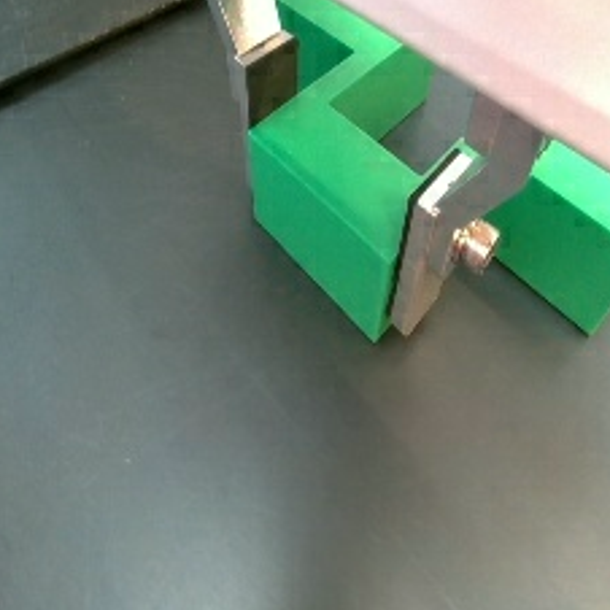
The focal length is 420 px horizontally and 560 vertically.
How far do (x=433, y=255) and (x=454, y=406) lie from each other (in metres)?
0.037

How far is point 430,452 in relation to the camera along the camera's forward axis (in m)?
0.123

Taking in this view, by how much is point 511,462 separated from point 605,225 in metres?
0.068

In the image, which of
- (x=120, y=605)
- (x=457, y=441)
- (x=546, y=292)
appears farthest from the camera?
(x=546, y=292)

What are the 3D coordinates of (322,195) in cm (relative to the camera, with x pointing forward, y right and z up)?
(14.1, 0.6, 2.7)

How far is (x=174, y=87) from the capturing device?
0.670ft

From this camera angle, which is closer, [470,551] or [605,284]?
[470,551]

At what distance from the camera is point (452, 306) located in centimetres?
14.7

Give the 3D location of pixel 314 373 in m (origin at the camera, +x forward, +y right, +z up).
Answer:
(0.134, 0.003, -0.016)

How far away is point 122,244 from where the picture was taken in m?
0.158

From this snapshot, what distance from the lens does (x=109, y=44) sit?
8.75 inches

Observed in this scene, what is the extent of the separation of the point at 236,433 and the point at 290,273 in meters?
0.049

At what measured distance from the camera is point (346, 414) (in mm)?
128

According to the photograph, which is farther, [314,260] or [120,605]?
[314,260]

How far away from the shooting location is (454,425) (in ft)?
0.416

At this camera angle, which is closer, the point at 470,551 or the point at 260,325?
the point at 470,551

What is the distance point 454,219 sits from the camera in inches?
4.30

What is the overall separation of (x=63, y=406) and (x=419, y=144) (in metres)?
0.159

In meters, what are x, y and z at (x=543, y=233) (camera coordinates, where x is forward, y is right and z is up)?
(0.152, 0.087, 0.019)

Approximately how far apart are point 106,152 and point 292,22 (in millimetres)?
97

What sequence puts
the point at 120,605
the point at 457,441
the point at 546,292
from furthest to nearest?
1. the point at 546,292
2. the point at 457,441
3. the point at 120,605

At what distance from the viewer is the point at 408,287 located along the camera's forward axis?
128mm

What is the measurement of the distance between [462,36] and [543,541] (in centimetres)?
10.0
